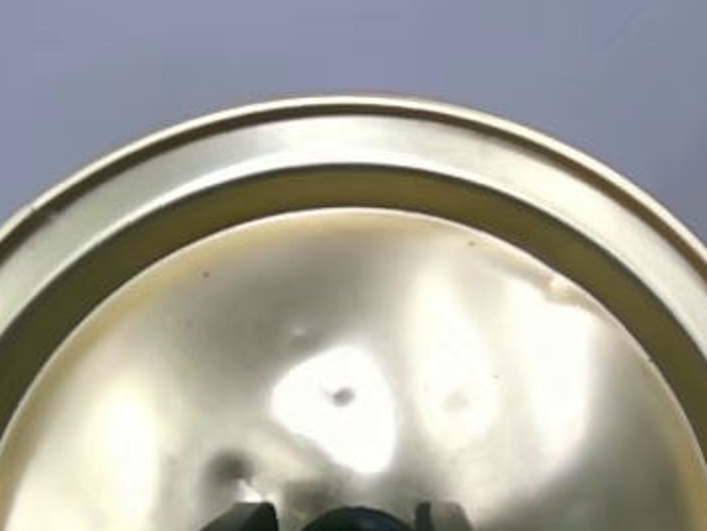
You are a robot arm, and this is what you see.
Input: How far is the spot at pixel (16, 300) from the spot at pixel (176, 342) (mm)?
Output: roughly 27 millimetres
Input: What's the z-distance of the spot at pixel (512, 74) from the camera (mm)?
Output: About 279 millimetres from the camera.
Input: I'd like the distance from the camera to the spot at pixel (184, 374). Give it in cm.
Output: That's 14.5 centimetres.
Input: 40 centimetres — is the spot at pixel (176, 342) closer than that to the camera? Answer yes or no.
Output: Yes
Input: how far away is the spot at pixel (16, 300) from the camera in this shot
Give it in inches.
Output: Estimated at 5.5 inches.
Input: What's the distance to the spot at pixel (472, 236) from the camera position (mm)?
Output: I'd say 147 millimetres.
